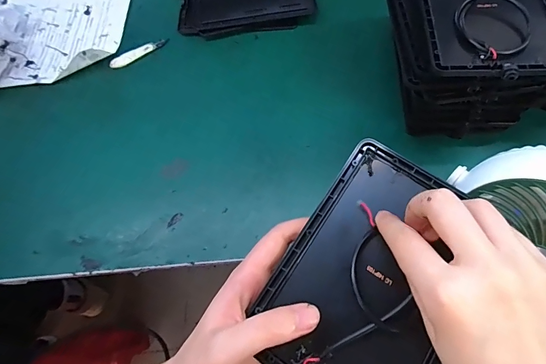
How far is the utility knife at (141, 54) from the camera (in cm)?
46.3
